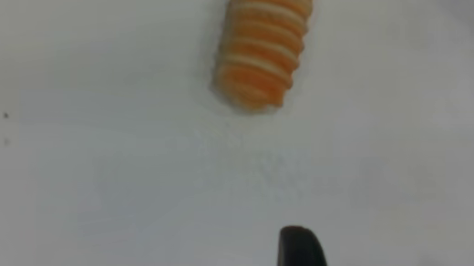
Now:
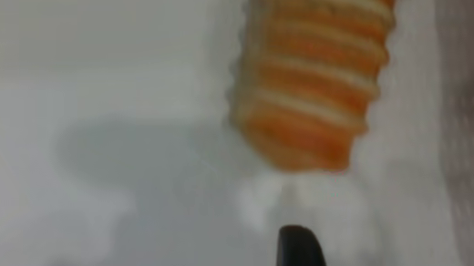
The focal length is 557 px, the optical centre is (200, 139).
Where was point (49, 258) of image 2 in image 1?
[95, 167]
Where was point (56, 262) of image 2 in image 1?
[99, 170]
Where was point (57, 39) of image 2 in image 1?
[103, 46]
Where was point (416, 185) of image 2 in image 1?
[315, 133]
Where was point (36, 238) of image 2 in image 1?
[88, 155]
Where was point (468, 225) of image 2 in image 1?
[347, 157]
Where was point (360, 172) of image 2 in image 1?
[281, 125]
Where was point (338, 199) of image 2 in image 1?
[269, 140]
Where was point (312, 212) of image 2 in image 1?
[253, 147]
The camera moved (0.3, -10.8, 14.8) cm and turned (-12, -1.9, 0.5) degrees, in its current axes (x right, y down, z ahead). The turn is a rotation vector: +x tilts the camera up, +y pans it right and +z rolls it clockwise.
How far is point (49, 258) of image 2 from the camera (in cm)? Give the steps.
Match in image 1: (95, 167)
Lens distortion: small
Corrected for the turn = (95, 167) rotated by (12, 1.9, -0.5) degrees = (113, 51)
Parallax in y = 51 - 258 = -207 px
Pixels from centre = 51 - 139 = -88 px
Depth = (focal length * move down - pixels from centre * move ahead) / parallax = (557 * (-10.8) - (-88) * 14.8) / (-207) = (-6015.6 - (-1302.4)) / (-207) = -4713.2 / (-207) = 22.8 cm
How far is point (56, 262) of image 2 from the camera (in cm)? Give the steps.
Match in image 1: (99, 170)
Lens distortion: small
Corrected for the turn = (99, 170) rotated by (12, 1.9, -0.5) degrees = (117, 54)
Parallax in y = 54 - 262 = -208 px
Pixels from centre = 54 - 139 = -85 px
Depth = (focal length * move down - pixels from centre * move ahead) / parallax = (557 * (-10.8) - (-85) * 14.8) / (-208) = (-6015.6 - (-1258)) / (-208) = -4757.6 / (-208) = 22.9 cm
